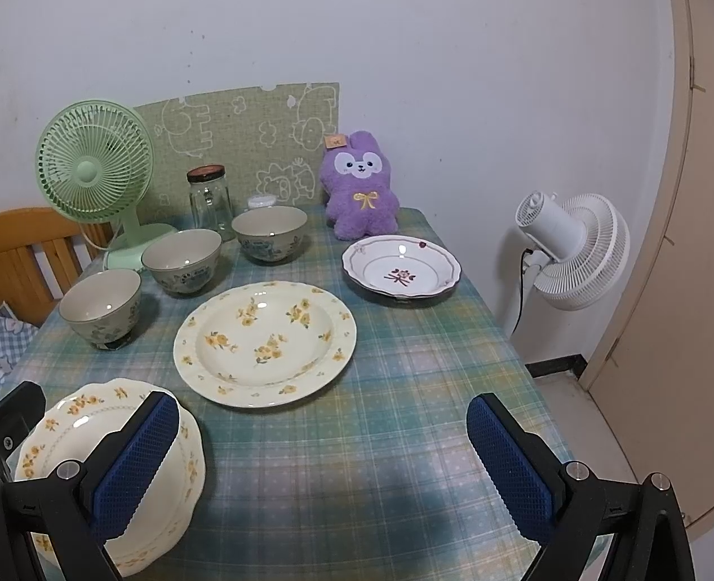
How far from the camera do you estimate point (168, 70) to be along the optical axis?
0.518 m

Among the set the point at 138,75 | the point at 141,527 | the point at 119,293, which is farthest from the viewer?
the point at 138,75

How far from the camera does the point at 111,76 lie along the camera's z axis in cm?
48.6

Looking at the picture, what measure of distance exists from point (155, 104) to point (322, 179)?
393 mm

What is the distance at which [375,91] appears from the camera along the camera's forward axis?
62.3 centimetres

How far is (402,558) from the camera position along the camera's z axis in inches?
8.22

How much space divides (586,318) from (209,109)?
1366 mm

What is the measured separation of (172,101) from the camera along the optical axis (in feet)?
1.831

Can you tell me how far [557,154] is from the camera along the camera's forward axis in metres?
0.742

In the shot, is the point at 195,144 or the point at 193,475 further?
the point at 195,144

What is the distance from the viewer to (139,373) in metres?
0.346

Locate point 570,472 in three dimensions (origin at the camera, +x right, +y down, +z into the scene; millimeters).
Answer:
(54, 44, 66)

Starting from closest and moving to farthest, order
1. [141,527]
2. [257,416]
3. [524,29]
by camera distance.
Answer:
[141,527]
[257,416]
[524,29]

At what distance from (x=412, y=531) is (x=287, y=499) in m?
0.107

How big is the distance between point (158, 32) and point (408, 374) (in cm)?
75.8

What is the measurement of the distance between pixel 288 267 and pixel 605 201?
69.7cm

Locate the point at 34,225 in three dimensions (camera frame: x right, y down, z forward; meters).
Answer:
(-0.810, -0.174, 0.585)

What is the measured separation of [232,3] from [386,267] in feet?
1.939

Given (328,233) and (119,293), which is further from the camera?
(328,233)

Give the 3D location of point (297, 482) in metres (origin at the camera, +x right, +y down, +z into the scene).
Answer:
(-0.048, 0.165, 0.263)

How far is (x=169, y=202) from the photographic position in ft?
2.233

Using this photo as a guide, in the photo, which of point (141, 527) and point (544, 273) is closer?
point (141, 527)

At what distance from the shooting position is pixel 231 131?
622 millimetres
